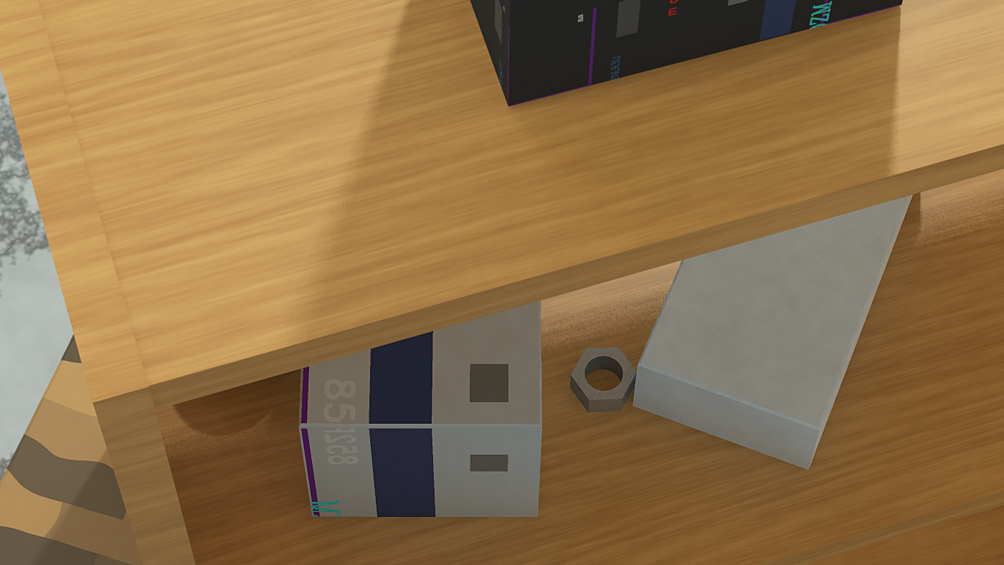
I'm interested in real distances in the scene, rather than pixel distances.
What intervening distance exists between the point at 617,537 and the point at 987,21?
26.6 cm

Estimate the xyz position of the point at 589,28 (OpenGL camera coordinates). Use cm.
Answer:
(2.1, 6.1, -62.5)

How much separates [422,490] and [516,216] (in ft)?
0.76

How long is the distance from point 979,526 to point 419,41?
1.821 feet

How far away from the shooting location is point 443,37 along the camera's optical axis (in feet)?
2.15

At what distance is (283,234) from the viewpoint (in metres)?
0.63

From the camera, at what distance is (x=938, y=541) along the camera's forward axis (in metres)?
1.13

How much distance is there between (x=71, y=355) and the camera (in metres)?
1.18

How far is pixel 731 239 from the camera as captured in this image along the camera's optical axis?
64.1 cm

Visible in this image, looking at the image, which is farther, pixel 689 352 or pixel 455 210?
pixel 689 352

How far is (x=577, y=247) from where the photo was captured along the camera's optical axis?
628mm

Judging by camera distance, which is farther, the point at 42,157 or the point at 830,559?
the point at 830,559

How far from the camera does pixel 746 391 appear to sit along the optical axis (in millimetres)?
850

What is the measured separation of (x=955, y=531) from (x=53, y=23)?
1.944ft

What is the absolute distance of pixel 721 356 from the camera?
85.6cm

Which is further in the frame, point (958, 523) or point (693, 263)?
point (958, 523)

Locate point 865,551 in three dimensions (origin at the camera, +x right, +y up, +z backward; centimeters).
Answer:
(15.7, -11.6, -112.8)
